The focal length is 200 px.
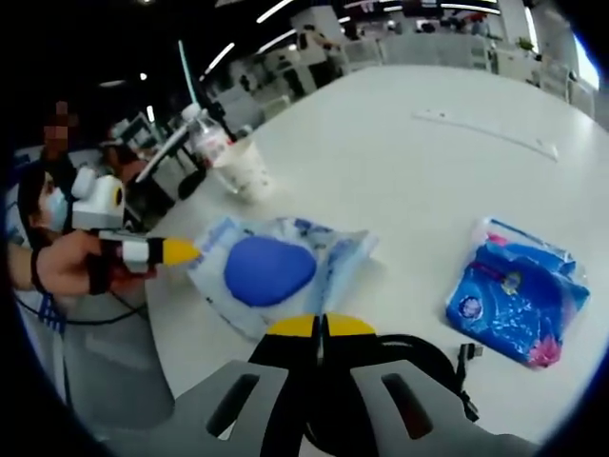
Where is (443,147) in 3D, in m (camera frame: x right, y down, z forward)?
(0.178, -0.105, 0.218)

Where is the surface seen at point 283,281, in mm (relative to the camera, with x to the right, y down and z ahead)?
(-26, 50, 170)

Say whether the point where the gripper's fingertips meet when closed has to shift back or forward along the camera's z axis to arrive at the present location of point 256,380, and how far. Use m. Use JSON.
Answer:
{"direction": "back", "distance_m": 0.076}

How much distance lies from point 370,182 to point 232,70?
448.4 cm

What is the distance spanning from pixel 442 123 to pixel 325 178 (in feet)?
0.734

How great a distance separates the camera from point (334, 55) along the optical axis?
2.362 m

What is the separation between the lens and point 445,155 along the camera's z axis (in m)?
0.208

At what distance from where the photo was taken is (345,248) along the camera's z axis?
6.12 inches

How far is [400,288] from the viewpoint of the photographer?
0.141 meters

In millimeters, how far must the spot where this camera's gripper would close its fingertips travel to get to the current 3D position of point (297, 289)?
40

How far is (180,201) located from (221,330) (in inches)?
17.12

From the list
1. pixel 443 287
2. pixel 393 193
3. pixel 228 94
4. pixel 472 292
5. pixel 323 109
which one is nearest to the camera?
pixel 472 292

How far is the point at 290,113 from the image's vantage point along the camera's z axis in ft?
1.829

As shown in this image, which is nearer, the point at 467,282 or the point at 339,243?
the point at 467,282

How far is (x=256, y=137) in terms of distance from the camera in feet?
1.698

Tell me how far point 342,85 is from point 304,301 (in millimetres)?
747

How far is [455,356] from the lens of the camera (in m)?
0.090

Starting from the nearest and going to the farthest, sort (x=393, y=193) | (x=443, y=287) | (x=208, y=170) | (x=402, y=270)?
(x=443, y=287), (x=402, y=270), (x=393, y=193), (x=208, y=170)

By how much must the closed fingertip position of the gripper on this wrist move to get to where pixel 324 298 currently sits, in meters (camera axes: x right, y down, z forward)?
(-0.003, -0.002, 0.011)

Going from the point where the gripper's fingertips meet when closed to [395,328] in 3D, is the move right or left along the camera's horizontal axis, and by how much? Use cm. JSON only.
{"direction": "right", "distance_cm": 4.8}

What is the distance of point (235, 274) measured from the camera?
19.2cm

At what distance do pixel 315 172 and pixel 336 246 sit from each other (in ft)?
0.491

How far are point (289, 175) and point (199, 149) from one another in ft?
0.509

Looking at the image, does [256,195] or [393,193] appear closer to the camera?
[393,193]

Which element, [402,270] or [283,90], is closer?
[402,270]

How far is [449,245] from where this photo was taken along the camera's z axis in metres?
0.144

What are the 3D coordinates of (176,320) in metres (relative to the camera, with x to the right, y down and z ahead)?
(-0.185, 0.130, 0.204)
